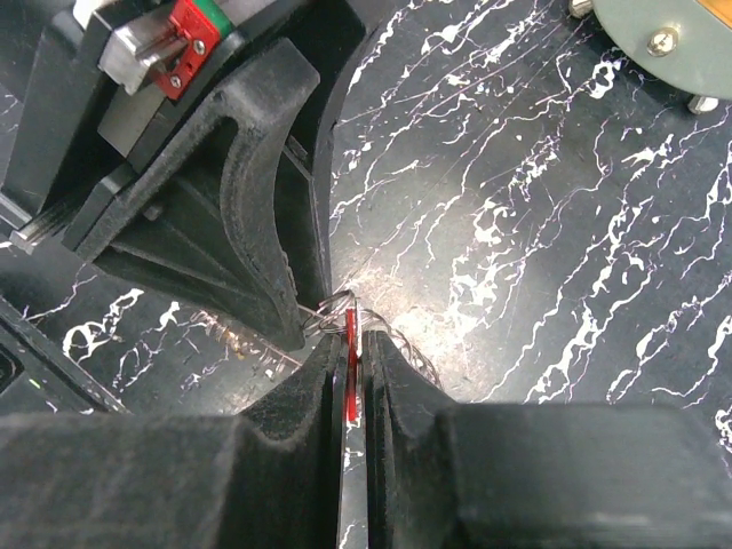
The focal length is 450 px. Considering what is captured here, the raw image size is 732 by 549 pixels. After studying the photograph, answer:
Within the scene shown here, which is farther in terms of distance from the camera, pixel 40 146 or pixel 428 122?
pixel 428 122

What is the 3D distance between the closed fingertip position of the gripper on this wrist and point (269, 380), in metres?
0.251

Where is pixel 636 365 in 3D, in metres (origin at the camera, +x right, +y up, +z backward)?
(0.249, -0.080, -0.412)

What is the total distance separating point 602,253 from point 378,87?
0.859 feet

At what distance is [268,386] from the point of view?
0.378m

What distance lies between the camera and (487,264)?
1.342ft

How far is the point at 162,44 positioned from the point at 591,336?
42.4 cm

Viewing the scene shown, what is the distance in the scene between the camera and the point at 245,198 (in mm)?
102

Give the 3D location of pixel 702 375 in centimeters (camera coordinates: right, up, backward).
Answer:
(31.6, -9.1, -41.8)

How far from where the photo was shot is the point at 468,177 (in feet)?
1.368

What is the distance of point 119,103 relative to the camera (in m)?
0.090

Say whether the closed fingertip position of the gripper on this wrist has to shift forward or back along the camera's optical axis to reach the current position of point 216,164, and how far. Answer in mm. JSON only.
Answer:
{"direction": "back", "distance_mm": 42}

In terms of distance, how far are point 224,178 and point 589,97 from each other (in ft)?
1.488

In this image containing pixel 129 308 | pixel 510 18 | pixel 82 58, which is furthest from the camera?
pixel 510 18

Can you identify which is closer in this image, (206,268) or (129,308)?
(206,268)

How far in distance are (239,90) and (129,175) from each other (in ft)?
0.146

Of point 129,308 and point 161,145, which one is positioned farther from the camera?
point 129,308

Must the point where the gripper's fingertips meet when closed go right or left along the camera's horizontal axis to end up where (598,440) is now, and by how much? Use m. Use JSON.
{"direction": "right", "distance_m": 0.025}

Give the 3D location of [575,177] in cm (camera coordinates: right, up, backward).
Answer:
(20.0, 9.7, -42.8)

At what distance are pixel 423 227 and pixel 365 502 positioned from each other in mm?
243

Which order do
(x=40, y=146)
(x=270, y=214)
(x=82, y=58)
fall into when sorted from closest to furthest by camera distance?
(x=82, y=58)
(x=40, y=146)
(x=270, y=214)

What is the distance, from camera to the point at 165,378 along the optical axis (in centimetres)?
37.1

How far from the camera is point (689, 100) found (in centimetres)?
45.0

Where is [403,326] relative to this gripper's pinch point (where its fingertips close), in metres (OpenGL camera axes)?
(0.040, -0.025, -0.246)

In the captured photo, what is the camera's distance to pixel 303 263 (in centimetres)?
16.6

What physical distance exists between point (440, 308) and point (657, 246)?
0.730ft

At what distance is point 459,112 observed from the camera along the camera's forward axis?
423 mm
